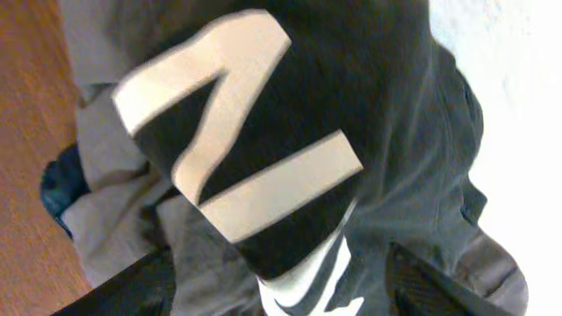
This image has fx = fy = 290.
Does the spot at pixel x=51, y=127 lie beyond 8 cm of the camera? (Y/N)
Y.

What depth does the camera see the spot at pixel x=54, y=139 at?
19.7 cm.

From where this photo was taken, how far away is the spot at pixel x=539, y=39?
18.1 cm.

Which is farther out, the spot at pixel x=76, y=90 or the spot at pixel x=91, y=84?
The spot at pixel x=76, y=90.

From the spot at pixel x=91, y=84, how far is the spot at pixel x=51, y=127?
6.2 cm.

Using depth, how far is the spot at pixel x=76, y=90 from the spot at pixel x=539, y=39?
31.5 cm.

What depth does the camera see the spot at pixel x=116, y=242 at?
15.0 cm.

